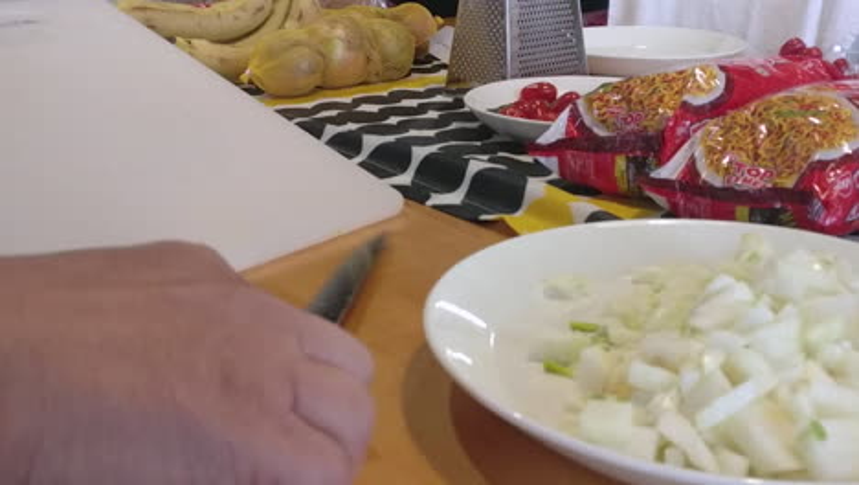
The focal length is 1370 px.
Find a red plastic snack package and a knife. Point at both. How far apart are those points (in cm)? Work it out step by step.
Red plastic snack package: pixel (659, 116), depth ≈ 108.1 cm
Knife: pixel (345, 281), depth ≈ 94.6 cm
Difference across the image ≈ 27.1 cm
Depth difference = 108.1 − 94.6 = 13.5 cm
Distance = √(difference across the image² + depth difference²) = √(27.1² + 13.5²) = 30.3 cm
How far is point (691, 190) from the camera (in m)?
1.033
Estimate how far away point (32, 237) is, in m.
0.985
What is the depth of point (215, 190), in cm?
105.1
